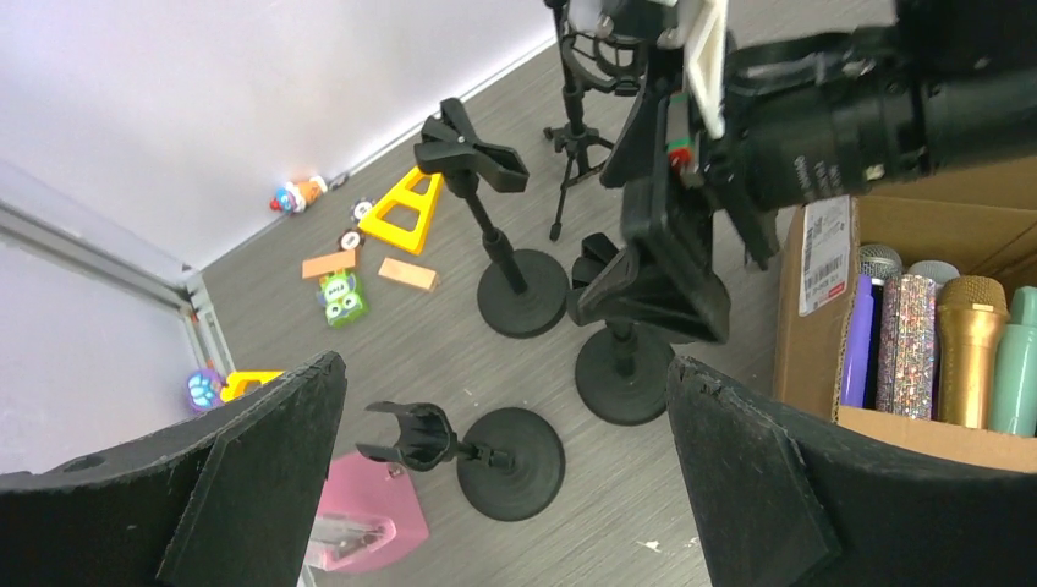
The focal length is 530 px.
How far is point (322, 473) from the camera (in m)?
0.130
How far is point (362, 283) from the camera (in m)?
0.683
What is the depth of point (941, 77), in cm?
16.8
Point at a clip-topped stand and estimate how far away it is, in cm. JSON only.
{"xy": [524, 284], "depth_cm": 59.9}
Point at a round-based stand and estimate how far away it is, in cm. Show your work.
Position in the image: (512, 492)
Edges: (511, 407), (511, 520)
Apparent size = 520 - 407 = 113 px
Real size ≈ 11.2 cm
Distance = focal length * real size / apparent size = 530 * 11.2 / 113 = 52.5 cm
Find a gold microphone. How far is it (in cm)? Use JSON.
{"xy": [970, 302], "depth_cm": 44.0}
